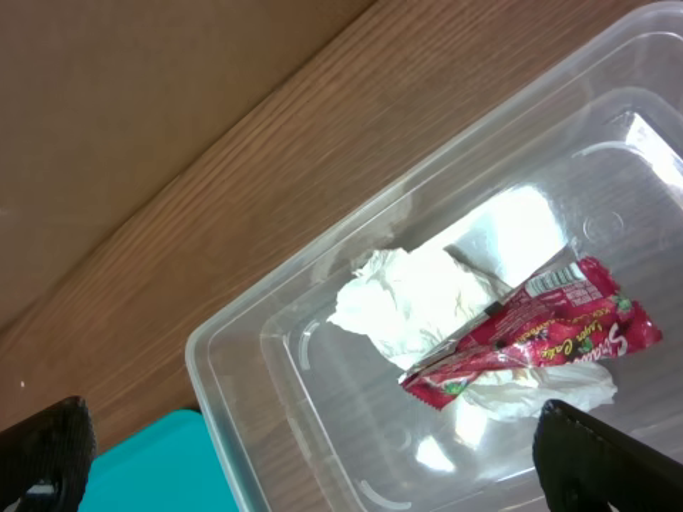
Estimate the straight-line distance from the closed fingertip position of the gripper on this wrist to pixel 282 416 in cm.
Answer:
30.5

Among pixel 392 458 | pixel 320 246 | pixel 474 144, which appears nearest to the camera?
pixel 474 144

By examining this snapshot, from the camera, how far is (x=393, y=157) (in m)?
0.356

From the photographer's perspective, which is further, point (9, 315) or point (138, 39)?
point (9, 315)

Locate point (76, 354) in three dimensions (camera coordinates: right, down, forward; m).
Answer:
(-0.301, 0.112, 0.504)

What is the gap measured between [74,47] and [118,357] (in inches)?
12.42

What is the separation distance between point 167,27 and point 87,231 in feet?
0.834

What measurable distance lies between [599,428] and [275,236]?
0.335 metres

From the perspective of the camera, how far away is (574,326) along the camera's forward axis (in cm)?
25.4

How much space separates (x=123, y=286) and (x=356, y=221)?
1.070ft

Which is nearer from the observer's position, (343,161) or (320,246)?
(320,246)

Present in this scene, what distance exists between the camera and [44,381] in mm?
525

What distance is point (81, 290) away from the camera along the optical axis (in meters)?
0.506

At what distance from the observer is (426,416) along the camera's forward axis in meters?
0.330

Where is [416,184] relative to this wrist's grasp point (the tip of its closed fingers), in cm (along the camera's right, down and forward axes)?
(4.6, -7.3, 15.4)

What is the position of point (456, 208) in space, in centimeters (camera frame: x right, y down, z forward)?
(7.8, -3.3, 32.3)

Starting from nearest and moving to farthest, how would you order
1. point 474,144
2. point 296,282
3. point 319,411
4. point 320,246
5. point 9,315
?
point 474,144
point 320,246
point 296,282
point 319,411
point 9,315

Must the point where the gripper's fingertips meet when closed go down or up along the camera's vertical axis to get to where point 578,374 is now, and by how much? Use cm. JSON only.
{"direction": "down", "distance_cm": 3.3}

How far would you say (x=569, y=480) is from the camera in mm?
86

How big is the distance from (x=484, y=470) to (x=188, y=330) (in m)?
0.279

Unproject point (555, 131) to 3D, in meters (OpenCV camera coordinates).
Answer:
(0.130, -0.076, 0.288)

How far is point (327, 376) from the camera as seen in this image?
36.3cm

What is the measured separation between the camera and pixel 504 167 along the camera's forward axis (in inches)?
11.97

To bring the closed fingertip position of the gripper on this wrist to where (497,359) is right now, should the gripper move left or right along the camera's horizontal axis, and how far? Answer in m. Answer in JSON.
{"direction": "right", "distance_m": 0.090}

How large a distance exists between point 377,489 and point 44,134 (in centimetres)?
36.1

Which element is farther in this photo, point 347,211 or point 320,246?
point 347,211

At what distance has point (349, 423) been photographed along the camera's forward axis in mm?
353
